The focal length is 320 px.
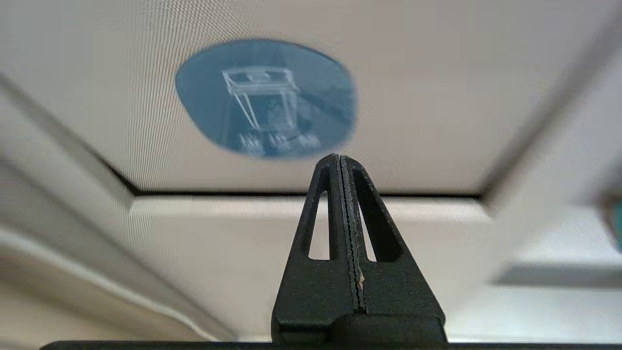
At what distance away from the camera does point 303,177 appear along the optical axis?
0.813ft

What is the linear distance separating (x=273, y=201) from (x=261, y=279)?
0.179m

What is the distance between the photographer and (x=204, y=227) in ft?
0.959

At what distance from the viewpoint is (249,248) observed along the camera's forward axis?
1.069 ft

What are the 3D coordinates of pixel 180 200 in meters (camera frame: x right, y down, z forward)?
(-0.116, 0.019, 0.279)

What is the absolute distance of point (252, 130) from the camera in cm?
20.3

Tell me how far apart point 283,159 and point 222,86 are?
0.237 ft

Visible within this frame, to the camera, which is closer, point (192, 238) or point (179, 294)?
point (192, 238)

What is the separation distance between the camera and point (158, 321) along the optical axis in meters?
0.438

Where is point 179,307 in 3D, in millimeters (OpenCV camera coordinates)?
(-200, 194, 475)

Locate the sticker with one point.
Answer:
(264, 97)

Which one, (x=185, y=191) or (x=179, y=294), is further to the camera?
(x=179, y=294)

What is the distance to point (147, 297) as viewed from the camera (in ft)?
1.304

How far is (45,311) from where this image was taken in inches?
12.74

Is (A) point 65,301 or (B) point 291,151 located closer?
(B) point 291,151

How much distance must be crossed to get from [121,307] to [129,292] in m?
0.032

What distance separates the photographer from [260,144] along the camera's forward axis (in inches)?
8.47

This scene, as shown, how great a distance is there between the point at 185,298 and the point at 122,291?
160 mm
